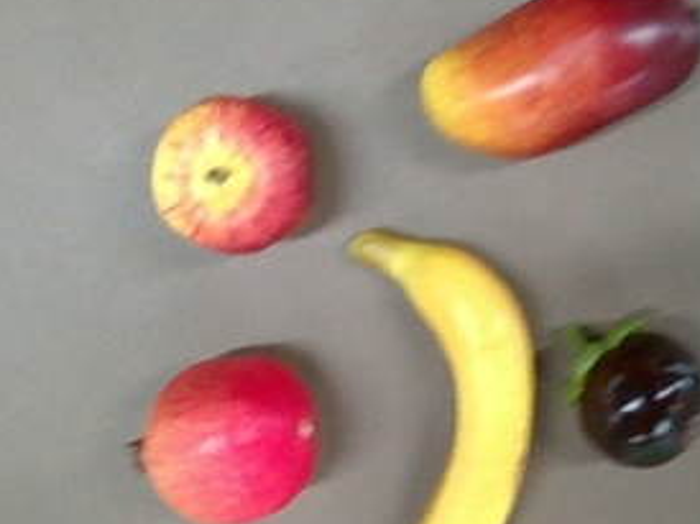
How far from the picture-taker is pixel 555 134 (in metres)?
0.422

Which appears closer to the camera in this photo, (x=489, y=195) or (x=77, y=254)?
(x=489, y=195)

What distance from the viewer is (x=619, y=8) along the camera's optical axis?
0.401 m

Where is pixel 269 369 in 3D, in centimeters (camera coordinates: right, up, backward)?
(-3.6, -4.9, -46.0)

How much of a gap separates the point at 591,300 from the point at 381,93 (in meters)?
0.141

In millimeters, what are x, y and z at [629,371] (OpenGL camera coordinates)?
(122, -48, -424)

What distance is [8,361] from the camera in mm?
517

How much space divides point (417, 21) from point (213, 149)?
11.8 centimetres

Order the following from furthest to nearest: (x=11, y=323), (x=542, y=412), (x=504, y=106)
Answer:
1. (x=11, y=323)
2. (x=542, y=412)
3. (x=504, y=106)

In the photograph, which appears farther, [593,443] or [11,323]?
[11,323]

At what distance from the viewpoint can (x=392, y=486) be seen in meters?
0.499

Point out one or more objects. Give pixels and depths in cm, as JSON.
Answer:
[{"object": "streaked red apple", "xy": [228, 175], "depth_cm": 42.3}, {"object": "yellow banana", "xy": [466, 415], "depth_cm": 45.5}]

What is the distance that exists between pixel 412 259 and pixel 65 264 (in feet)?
0.583

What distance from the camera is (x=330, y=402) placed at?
497mm

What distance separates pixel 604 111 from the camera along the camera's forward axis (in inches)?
16.33

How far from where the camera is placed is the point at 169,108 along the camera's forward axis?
1.596ft

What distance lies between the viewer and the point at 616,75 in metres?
0.405

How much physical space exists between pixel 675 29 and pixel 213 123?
0.649ft
